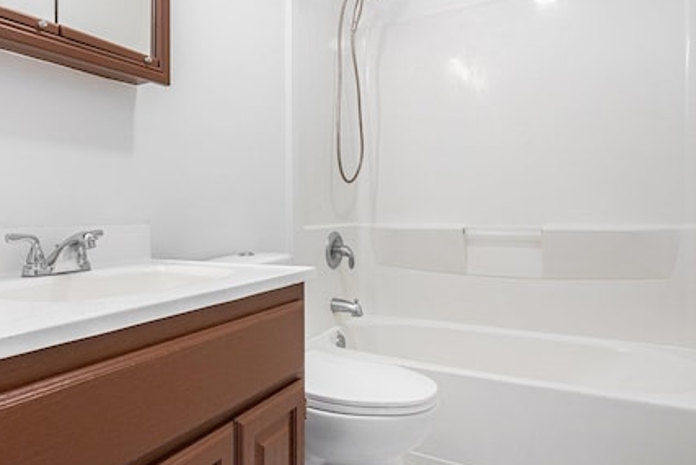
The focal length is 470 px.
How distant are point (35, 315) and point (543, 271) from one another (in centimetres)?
204

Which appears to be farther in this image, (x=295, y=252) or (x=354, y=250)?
(x=354, y=250)

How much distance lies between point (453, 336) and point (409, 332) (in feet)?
0.67

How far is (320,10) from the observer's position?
213 cm

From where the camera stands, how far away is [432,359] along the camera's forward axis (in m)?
2.30

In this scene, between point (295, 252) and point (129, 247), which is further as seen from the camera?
point (295, 252)

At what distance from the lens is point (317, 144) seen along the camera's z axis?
2133 millimetres

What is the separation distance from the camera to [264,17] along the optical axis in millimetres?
1771

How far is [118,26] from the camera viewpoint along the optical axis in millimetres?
1129

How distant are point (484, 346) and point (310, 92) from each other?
1.39 metres

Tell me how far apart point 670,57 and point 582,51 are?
1.04 ft

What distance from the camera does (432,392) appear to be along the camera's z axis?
133 centimetres

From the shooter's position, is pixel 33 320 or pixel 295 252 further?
pixel 295 252

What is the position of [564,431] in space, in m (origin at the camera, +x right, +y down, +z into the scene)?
(0.70, 0.64, 1.65)

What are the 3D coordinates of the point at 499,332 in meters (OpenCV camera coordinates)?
(0.67, 0.44, 2.20)

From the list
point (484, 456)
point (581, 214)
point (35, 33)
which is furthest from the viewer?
point (581, 214)

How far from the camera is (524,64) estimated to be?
2.20m

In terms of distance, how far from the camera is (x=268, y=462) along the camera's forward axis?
0.90 m

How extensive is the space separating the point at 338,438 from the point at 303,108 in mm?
1321

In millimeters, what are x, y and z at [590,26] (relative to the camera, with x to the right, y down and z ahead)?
(1045, -899, 2096)

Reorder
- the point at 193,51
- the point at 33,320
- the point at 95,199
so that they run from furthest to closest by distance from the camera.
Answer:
the point at 193,51
the point at 95,199
the point at 33,320

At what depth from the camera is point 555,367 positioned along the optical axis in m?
2.10

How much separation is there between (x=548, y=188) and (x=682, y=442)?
1.05m
